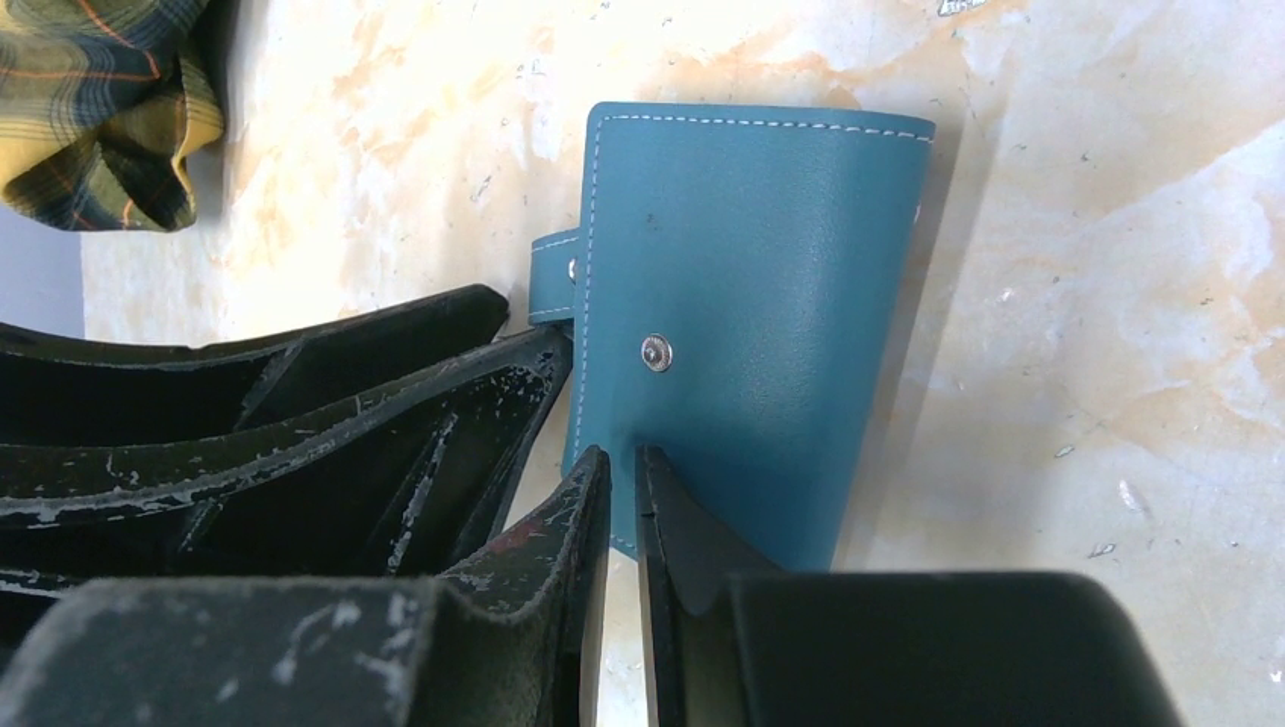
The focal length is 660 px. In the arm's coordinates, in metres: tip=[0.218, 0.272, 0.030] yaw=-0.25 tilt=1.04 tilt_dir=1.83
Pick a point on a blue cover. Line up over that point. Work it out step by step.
Blue cover: pixel (738, 243)
Spot straight below the gripper: (635, 456)
Error right in the image ≈ 0.031 m
Error up in the image ≈ 0.045 m
Image right, in the arm's axes = (cos(yaw), sin(yaw)) = (cos(-0.25), sin(-0.25)) = (0.969, -0.247)
Image up, in the arm's axes = (-sin(yaw), cos(yaw)) = (0.247, 0.969)
Move = error right * image right + error up * image up = 0.031 * (0.969, -0.247) + 0.045 * (0.247, 0.969) = (0.041, 0.036) m
Target = tip + move = (0.218, 0.272) + (0.041, 0.036) = (0.259, 0.308) m
Distance to move = sqrt(0.041^2 + 0.036^2) = 0.055 m
Lined up to begin with (within 0.02 m)? 0.055 >= 0.02, so no
